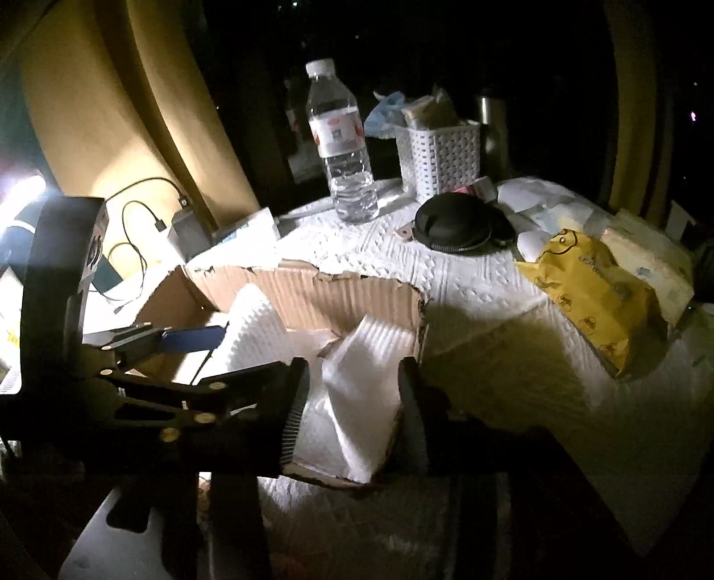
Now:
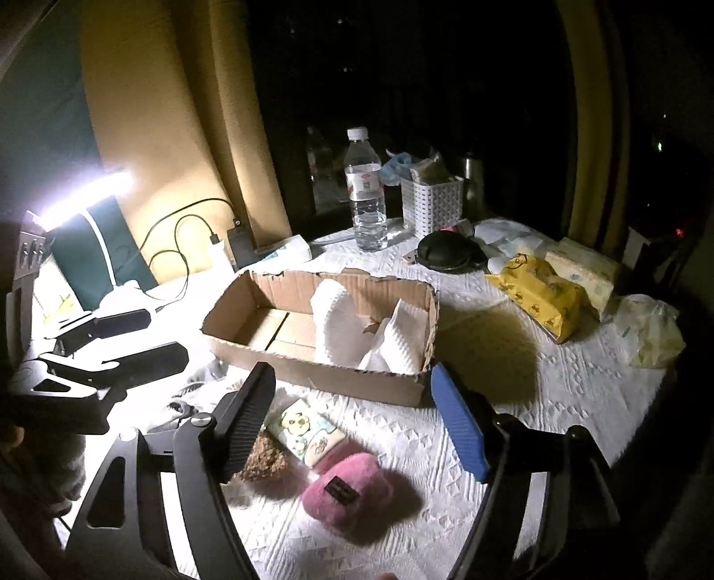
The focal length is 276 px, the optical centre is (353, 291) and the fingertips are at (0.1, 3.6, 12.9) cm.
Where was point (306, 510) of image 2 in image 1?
out of view
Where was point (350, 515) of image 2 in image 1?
out of view
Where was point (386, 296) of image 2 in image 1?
[348, 302]
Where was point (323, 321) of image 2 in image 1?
[227, 356]
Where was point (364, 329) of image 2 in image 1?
[319, 350]
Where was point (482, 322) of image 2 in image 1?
[507, 339]
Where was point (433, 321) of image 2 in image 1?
[416, 350]
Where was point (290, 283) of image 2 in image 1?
[224, 282]
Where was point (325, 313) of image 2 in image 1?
[232, 344]
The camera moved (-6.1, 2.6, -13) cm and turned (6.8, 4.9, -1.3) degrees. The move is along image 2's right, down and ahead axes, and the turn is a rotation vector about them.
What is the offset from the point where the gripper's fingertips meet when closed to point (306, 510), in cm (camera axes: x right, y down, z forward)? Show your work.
In image 1: out of view, so can't triangulate
Depth by eye ≈ 16.7 cm
Right of the camera ≈ -3.8 cm
Down from the camera ≈ 17.6 cm
Offset = (right, down, depth) - fingertips = (-3.8, 17.6, 16.7) - (0.1, 3.6, 12.9) = (-3.9, 14.0, 3.8) cm
Would closing now pinch that exact spot? no
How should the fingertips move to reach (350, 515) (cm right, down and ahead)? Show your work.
In image 1: out of view, so can't triangulate
Depth by eye ≈ 16.1 cm
Right of the camera ≈ -0.2 cm
Down from the camera ≈ 17.4 cm
Offset = (right, down, depth) - fingertips = (-0.2, 17.4, 16.1) - (0.1, 3.6, 12.9) = (-0.3, 13.8, 3.2) cm
Would closing now pinch that exact spot? no
